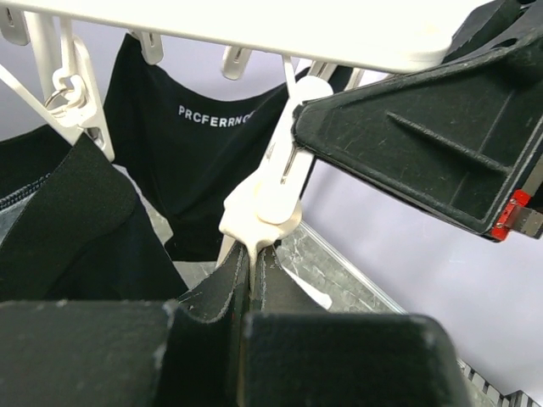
Who's closer to the camera, the white clip at (263,198) or pixel (525,237)?
white clip at (263,198)
Tell me how far into the scene pixel (499,290) sits, measured from the camera. Report lengths in centimetres. Leave out the unit.
58.3
Pixel (227,370) from the white clip at (263,198), distance (centimetres)? Leave out the unit.
7.7
Pixel (227,370) vs pixel (320,156): is the first one farther from the camera?
nope
I need to know which of pixel (481,132) and pixel (506,244) is farther from the camera.
pixel (506,244)
If I'm looking through this camera, how far away is pixel (540,153) (centimetres)? Leave out the unit.
11.8
Please determine how far apart pixel (540,153) and pixel (320,156) are. Report lengths in centimetres. Leave out the unit.
7.9
